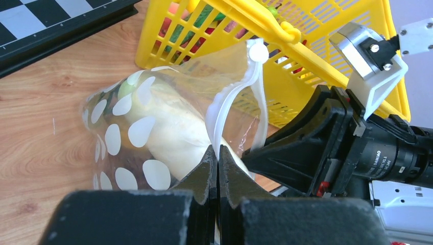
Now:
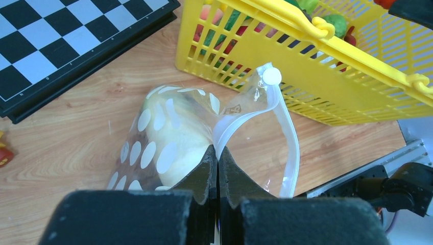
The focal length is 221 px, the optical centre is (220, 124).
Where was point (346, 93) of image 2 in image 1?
[304, 98]
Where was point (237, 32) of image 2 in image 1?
[206, 30]
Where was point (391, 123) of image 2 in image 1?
hidden
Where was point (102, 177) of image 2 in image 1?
[43, 184]
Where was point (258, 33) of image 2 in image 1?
[228, 33]
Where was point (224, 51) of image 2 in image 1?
[191, 50]
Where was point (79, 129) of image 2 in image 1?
[13, 128]
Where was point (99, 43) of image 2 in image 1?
[44, 27]
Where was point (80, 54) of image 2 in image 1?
[18, 38]
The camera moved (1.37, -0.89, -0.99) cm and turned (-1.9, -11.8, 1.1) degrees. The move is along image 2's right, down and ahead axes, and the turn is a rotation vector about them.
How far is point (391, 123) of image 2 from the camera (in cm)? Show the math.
Same point in image 1: hidden, so can't triangulate
Depth by eye ≈ 60.8 cm
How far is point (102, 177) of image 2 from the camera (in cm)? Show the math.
Same point in image 1: (43, 184)
Lens distortion: small
Without the rotation = (43, 184) rotated by (1.9, 11.8, -1.1) degrees = (110, 172)
Parallax in x = 110 − 102 = 8 px, too small to triangulate
Depth by eye ≈ 32.8 cm
